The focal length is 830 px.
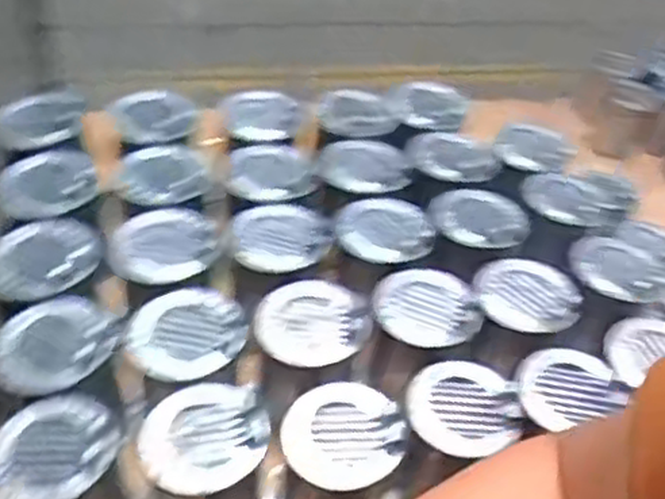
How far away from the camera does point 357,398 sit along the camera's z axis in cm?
64.8

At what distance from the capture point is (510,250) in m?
0.78

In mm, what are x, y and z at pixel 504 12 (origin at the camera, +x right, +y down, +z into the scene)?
(314, -430, 1527)

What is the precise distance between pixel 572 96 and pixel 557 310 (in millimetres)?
822

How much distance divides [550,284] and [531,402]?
0.13 m

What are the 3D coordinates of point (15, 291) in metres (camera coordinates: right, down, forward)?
(-0.260, 0.035, 0.694)

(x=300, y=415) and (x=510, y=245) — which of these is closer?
(x=300, y=415)

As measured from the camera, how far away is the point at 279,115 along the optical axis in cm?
87.9

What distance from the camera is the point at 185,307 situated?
691 mm

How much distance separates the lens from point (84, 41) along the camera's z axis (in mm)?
1413

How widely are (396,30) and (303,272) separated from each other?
37.50 inches

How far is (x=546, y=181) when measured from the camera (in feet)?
2.80

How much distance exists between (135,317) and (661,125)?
1.04 m

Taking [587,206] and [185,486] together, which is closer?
[185,486]

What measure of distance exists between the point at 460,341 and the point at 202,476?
0.24 meters

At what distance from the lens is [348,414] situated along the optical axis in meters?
0.64

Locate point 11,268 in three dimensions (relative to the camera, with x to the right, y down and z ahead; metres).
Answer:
(-0.270, 0.016, 0.712)

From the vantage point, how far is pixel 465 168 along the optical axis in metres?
0.85

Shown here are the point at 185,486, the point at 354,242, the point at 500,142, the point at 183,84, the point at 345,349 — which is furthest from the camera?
the point at 183,84

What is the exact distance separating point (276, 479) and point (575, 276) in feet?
1.07

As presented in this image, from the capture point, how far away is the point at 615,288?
0.75 metres

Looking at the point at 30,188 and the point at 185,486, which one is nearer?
the point at 185,486

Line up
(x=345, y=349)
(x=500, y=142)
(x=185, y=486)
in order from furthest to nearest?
1. (x=500, y=142)
2. (x=345, y=349)
3. (x=185, y=486)
